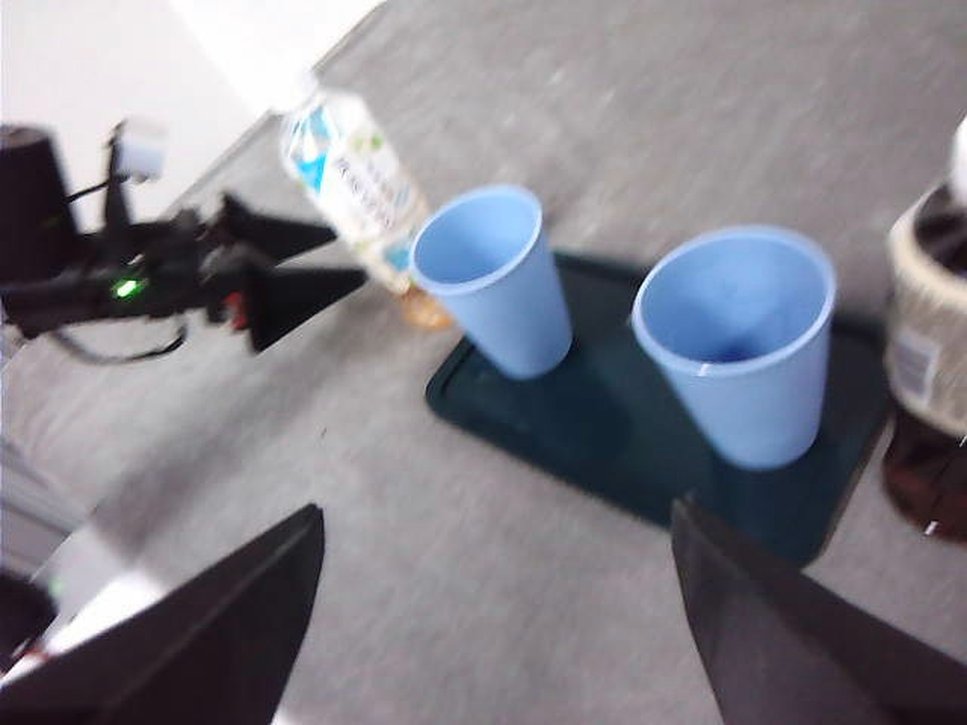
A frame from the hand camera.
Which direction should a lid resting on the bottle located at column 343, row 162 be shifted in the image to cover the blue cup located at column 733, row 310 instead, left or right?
Right
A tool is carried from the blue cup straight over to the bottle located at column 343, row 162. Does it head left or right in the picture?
Left
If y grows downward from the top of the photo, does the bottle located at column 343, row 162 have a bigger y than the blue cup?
No
